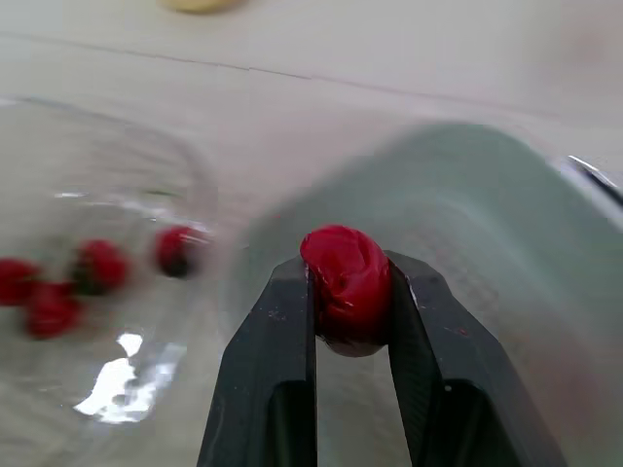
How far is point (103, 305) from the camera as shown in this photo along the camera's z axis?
0.739 feet

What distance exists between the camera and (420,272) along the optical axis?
79 millimetres

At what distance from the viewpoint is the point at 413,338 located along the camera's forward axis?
6.9 centimetres

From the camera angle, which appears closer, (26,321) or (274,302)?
(274,302)

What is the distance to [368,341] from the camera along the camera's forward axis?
0.082 m

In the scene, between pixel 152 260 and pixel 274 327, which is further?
pixel 152 260

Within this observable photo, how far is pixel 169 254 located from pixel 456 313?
19.5cm

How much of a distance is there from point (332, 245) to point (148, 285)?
17.6 centimetres

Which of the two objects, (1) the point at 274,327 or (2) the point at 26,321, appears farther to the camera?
(2) the point at 26,321

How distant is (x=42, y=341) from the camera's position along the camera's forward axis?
221 millimetres

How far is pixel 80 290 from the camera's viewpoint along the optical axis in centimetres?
22.8

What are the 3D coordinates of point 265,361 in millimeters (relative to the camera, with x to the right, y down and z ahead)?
(-8, 20, 61)

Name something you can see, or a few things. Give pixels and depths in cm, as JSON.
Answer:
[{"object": "cherry", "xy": [346, 286], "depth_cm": 7.9}]

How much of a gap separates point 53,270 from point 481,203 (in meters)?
0.263

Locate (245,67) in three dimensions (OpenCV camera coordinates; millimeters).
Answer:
(-54, -134, 305)

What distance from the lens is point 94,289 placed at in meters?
0.227

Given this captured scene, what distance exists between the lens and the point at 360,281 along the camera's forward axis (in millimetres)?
79

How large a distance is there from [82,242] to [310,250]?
214 mm
